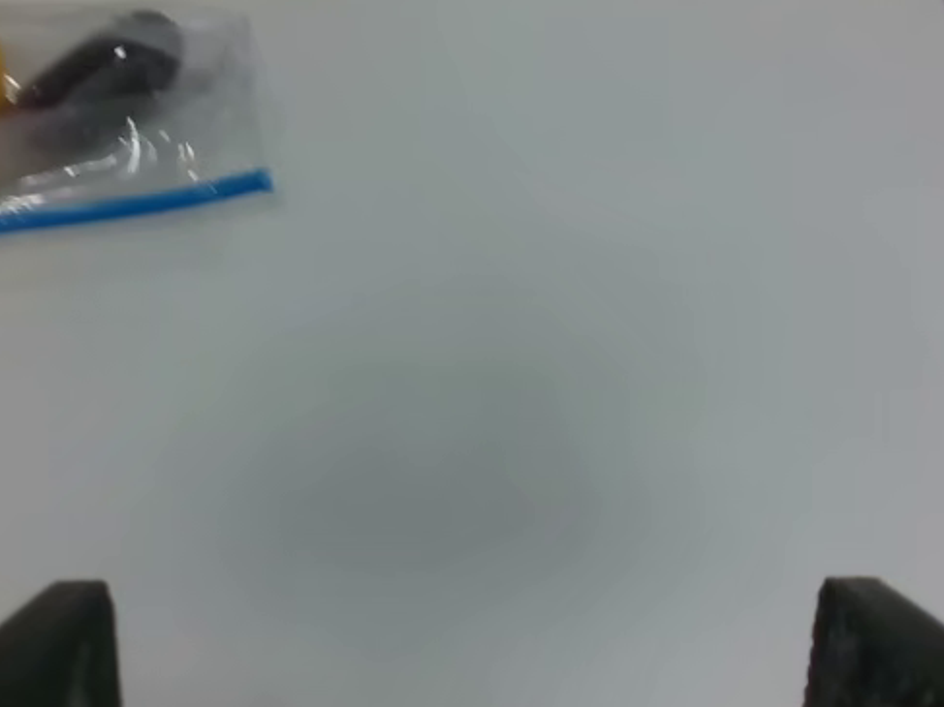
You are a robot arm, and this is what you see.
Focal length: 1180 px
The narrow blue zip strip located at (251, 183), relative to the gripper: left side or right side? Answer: Left.
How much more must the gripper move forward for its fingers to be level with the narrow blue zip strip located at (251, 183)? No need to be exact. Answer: 40 cm.
